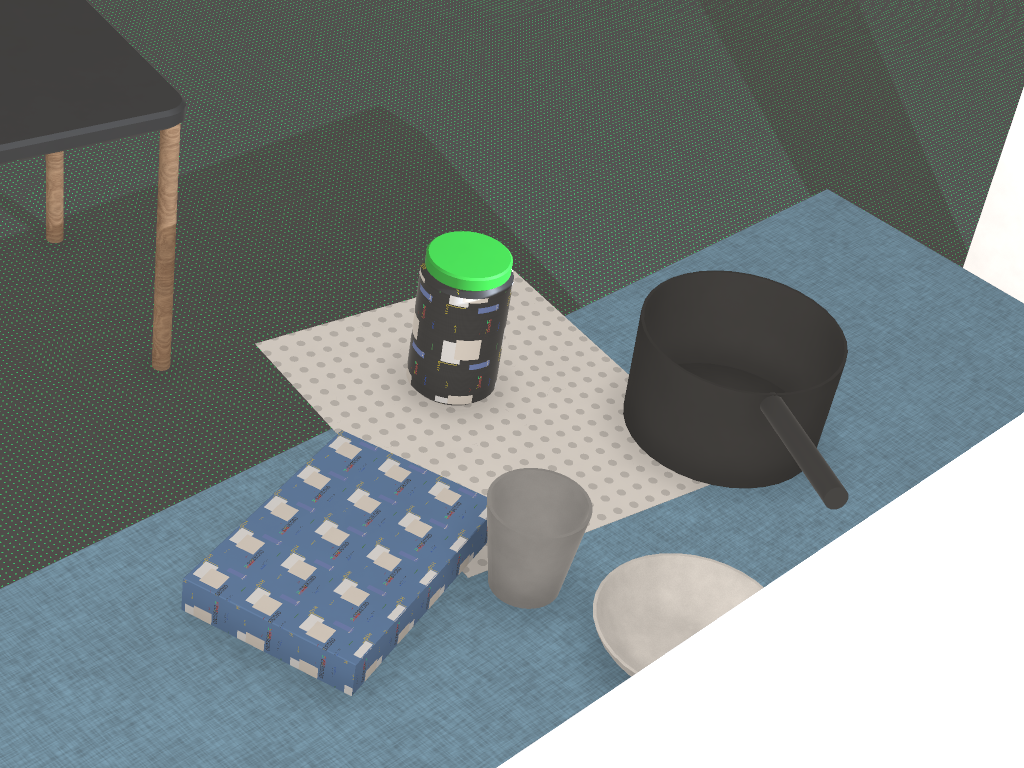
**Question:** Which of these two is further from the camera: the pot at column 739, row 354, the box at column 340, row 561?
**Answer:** the pot

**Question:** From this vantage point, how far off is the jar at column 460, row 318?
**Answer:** 182 cm

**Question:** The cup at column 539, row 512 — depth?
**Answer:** 170 cm

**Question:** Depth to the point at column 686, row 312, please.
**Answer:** 195 cm

